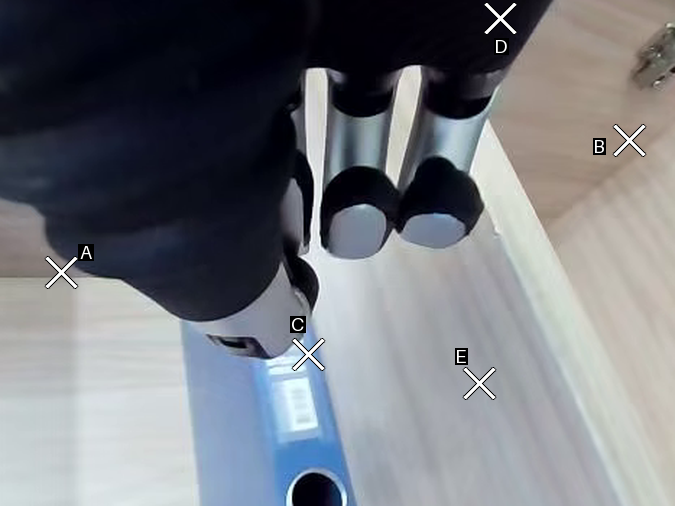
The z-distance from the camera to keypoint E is 0.179 metres.
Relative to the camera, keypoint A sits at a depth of 0.400 metres.
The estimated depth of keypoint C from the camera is 0.179 metres.
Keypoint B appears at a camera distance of 0.480 metres.
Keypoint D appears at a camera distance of 0.081 metres.
